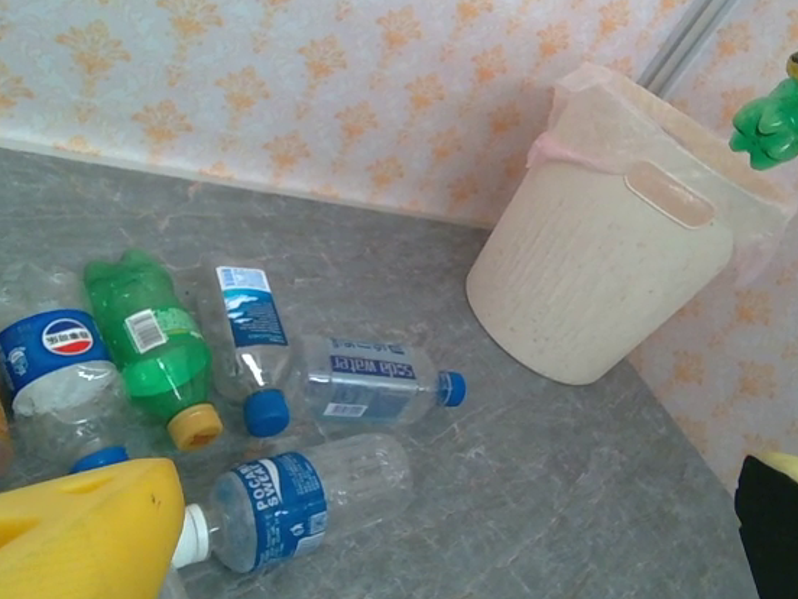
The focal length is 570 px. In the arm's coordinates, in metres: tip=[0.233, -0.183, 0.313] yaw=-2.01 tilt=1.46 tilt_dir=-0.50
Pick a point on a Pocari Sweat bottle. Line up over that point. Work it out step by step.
Pocari Sweat bottle: at (279, 505)
Going straight down, the gripper lands: below the picture
Gap right in the picture ≈ 0.017 m
Gap up in the picture ≈ 0.143 m
Picture right, in the arm's axes = (cos(yaw), sin(yaw)) = (cos(-2.01), sin(-2.01)) = (-0.425, -0.905)
Picture up, in the arm's axes = (-sin(yaw), cos(yaw)) = (0.905, -0.425)
Move = gap right · picture right + gap up · picture up = 0.017 · (-0.425, -0.905) + 0.143 · (0.905, -0.425) = (0.122, -0.076) m
New position = tip + move = (0.233, -0.183) + (0.122, -0.076) = (0.355, -0.259) m
Length of the move = √(0.122² + (-0.076)²) = 0.144 m
Lined up before moving (within 0.02 m)? 0.144 ≥ 0.02, so no
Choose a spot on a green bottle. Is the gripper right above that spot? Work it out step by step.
Green bottle: at (161, 353)
Going straight down, the gripper lands: below the picture
Gap right in the picture ≈ -0.086 m
Gap up in the picture ≈ 0.224 m
Picture right, in the arm's axes = (cos(yaw), sin(yaw)) = (cos(-2.01), sin(-2.01)) = (-0.425, -0.905)
Picture up, in the arm's axes = (-sin(yaw), cos(yaw)) = (0.905, -0.425)
Move = gap right · picture right + gap up · picture up = -0.086 · (-0.425, -0.905) + 0.224 · (0.905, -0.425) = (0.239, -0.017) m
New position = tip + move = (0.233, -0.183) + (0.239, -0.017) = (0.472, -0.200) m
Length of the move = √(0.239² + (-0.017)²) = 0.240 m
Lined up (within 0.02 m)? 0.240 ≥ 0.02, so no
